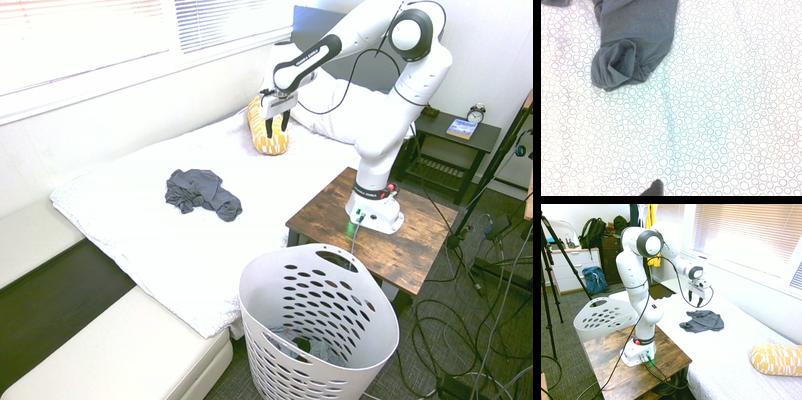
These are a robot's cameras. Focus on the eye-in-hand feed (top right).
camera range to the surface at <656, 22> (mm) = 366
viewer distance to the surface at <659, 19> (mm) = 367
estimated depth of the surface at <657, 12> (mm) = 367
measured depth of the surface at <784, 124> (mm) = 370
d(the surface at <575, 46>, the surface at <657, 12>) (mm) = 134
camera depth of the surface at <575, 46> (mm) = 378
